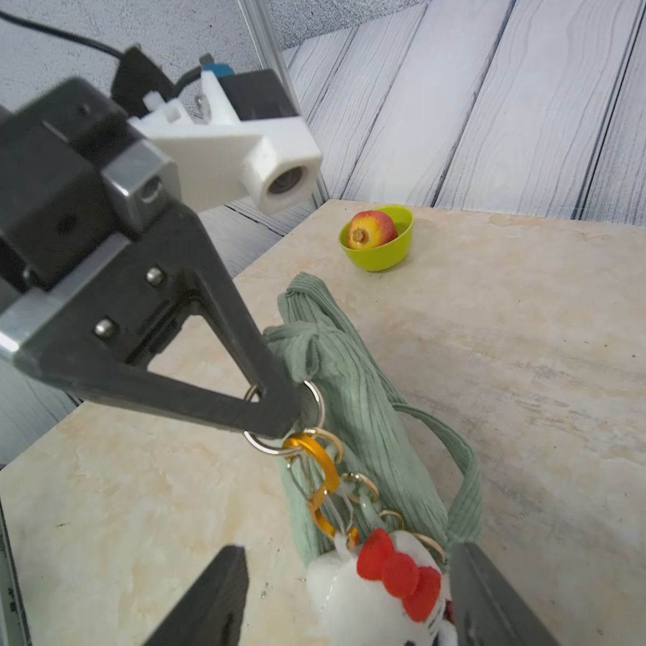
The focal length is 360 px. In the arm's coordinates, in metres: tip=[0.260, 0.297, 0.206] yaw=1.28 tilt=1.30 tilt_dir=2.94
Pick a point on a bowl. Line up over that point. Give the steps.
Bowl: pixel (379, 260)
Going straight down, the gripper lands: below the image
Error right in the image ≈ -0.009 m
Error up in the image ≈ 0.382 m
Image right, in the arm's axes = (cos(yaw), sin(yaw)) = (cos(1.28), sin(1.28)) = (0.287, 0.958)
Image up, in the arm's axes = (-sin(yaw), cos(yaw)) = (-0.958, 0.287)
Move = error right × image right + error up × image up = -0.009 × (0.287, 0.958) + 0.382 × (-0.958, 0.287) = (-0.369, 0.101) m
New position = tip + move = (0.260, 0.297) + (-0.369, 0.101) = (-0.109, 0.398) m
Distance to move = √((-0.369)² + 0.101²) = 0.383 m
Already lined up (within 0.02 m)? 0.383 ≥ 0.02, so no
